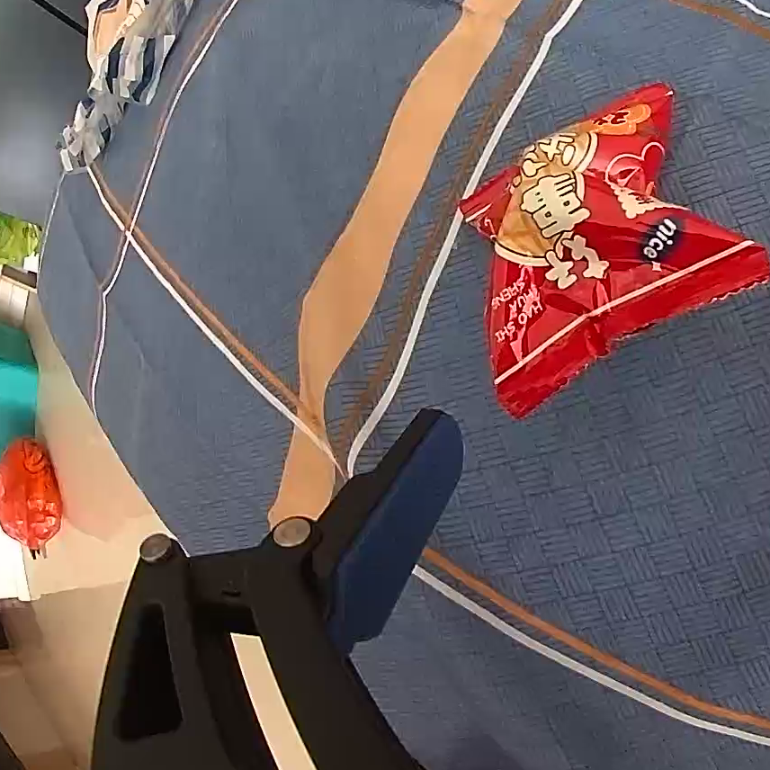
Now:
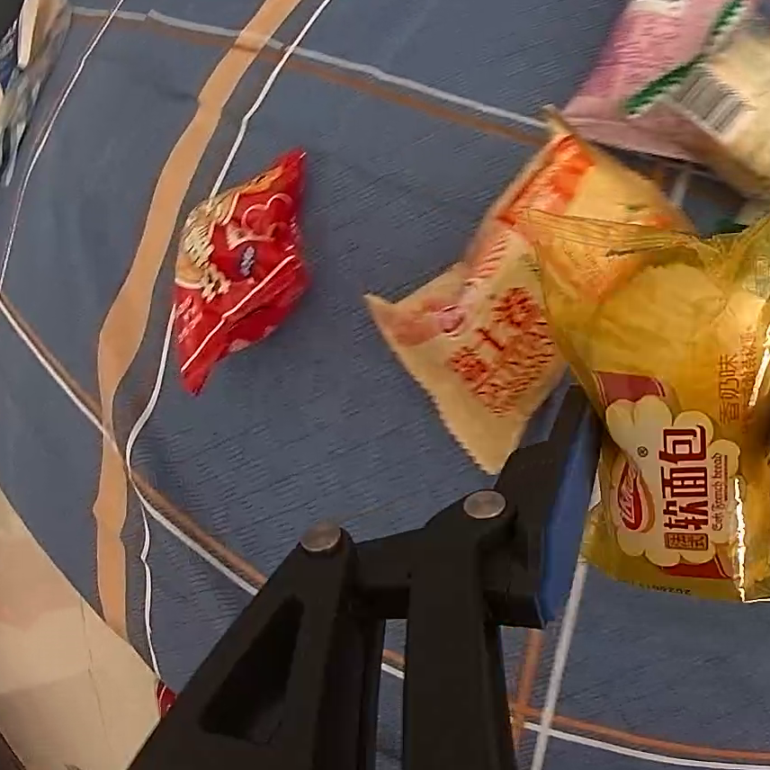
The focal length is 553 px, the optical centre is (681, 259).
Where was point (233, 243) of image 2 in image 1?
[631, 210]
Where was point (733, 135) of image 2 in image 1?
out of view
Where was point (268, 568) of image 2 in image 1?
[567, 616]
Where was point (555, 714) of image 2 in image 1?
out of view
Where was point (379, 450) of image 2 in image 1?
out of view
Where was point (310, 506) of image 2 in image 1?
[655, 548]
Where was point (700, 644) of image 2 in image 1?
out of view
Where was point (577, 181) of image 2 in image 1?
out of view
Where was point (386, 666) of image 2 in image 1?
[716, 721]
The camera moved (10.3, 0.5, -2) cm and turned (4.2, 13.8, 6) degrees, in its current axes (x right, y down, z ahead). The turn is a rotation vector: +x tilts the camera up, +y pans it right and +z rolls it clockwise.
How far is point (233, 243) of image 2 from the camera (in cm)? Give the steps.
Same point in image 1: (631, 210)
Lens distortion: too large to triangulate
Depth by eye ≈ 13.3 cm
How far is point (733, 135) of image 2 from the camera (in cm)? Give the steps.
Same point in image 1: out of view, so can't triangulate
Depth by eye ≈ 16.7 cm
